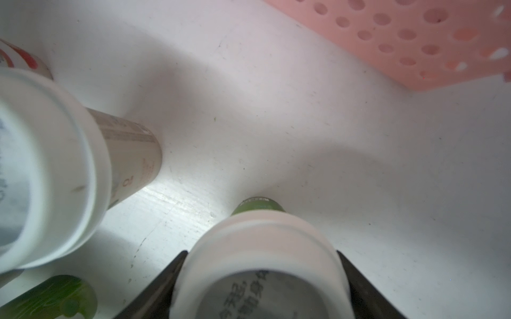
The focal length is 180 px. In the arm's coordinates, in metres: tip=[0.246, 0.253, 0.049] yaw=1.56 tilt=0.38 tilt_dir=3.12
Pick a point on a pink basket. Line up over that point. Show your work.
Pink basket: pixel (435, 43)
Where the gripper would land: (257, 223)
Offset right in the picture ≈ 0.079 m
Offset up in the picture ≈ 0.100 m
Picture right, in the arm's axes = (cos(yaw), sin(yaw)) = (cos(1.56), sin(1.56)) = (0.011, 1.000)
Picture up, in the arm's axes = (-sin(yaw), cos(yaw)) = (-1.000, 0.011)
Move = offset right × picture right + offset up × picture up = 0.079 × (0.011, 1.000) + 0.100 × (-1.000, 0.011) = (-0.099, 0.080) m
New position = tip + move = (0.246, 0.253) + (-0.099, 0.080) = (0.147, 0.333) m
Length of the move = √((-0.099)² + 0.080²) = 0.127 m
Lined up before the move (within 0.02 m)? 0.127 ≥ 0.02, so no
